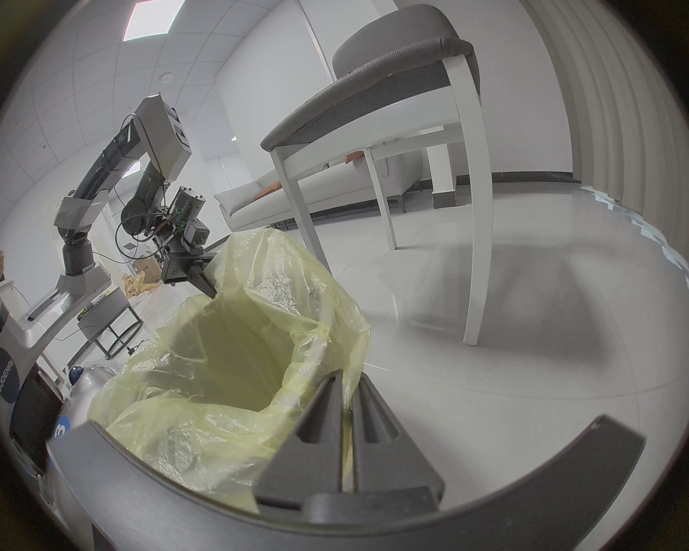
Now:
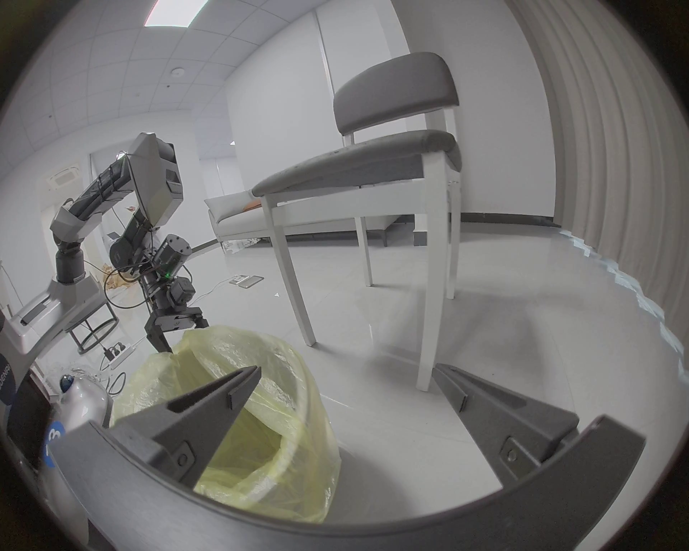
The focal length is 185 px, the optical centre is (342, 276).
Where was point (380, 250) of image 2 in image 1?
[399, 216]
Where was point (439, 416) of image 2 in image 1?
[494, 371]
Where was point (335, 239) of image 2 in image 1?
[351, 213]
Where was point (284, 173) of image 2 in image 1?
[294, 113]
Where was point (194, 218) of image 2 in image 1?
[206, 216]
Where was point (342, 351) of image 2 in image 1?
[374, 314]
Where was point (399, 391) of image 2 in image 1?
[444, 348]
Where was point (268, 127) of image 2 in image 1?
[267, 113]
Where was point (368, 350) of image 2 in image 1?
[403, 309]
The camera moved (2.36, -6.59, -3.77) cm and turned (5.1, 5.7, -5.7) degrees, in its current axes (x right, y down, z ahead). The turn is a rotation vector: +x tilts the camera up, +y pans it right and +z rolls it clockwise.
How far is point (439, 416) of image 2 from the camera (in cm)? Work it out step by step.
Same point in image 1: (494, 371)
Lens distortion: too large to triangulate
Depth: about 27.0 cm
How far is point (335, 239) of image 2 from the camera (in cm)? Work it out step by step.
Same point in image 1: (351, 213)
Lens distortion: small
Corrected for the turn = (351, 213) rotated by (-5.1, -5.7, 5.7) degrees = (338, 231)
Shift in y = 231 - 239 = -8 px, too small to triangulate
Depth: about 164.1 cm
